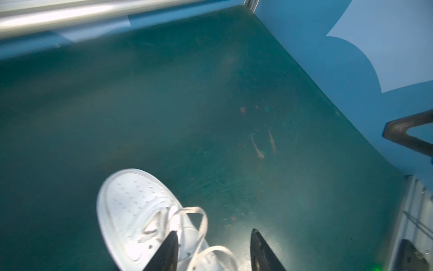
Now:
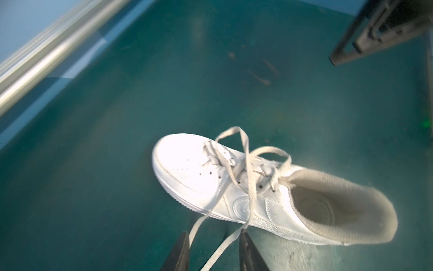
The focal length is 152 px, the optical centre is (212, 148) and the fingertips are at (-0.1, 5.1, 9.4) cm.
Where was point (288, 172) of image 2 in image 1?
out of view
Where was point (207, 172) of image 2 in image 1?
[147, 245]
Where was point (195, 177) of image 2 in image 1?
[133, 242]
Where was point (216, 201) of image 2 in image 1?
out of view
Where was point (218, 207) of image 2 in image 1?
out of view
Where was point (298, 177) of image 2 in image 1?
out of view
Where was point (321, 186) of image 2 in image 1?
out of view
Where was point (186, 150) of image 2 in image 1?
[139, 203]
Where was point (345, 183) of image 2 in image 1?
out of view
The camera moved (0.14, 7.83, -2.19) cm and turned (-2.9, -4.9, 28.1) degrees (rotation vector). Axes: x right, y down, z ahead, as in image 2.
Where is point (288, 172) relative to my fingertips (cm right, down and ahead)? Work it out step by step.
Match in image 1: out of view, so can't triangulate
Estimated depth ≈ 16.2 cm
Right of the camera ≈ 8.1 cm
Down from the camera ≈ 2.4 cm
Offset = (right, down, depth) − fingertips = (8.1, 2.4, 16.2) − (-0.1, 5.1, 9.4) = (8.2, -2.7, 6.8) cm
Is that point where the fingertips would close? no
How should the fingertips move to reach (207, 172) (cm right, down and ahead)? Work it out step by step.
Match in image 1: (147, 245)
Lens distortion: small
Corrected for the turn = (147, 245) rotated by (2.9, 4.9, -28.1) degrees = (211, 248)
Parallax in y = 248 − 172 = 76 px
Pixels from centre = 248 − 148 = 100 px
Depth = (focal length × move down − pixels from centre × move ahead) / parallax = (152 × 7.83 − 100 × (-2.19)) / 76 = (1190.16 − (-219)) / 76 = 1409.16 / 76 = 18.5 cm
Right of the camera ≈ -0.6 cm
Down from the camera ≈ 2.7 cm
Offset = (right, down, depth) − fingertips = (-0.6, 2.7, 18.5) − (-0.1, 5.1, 9.4) = (-0.5, -2.4, 9.1) cm
Is that point where the fingertips would close? no
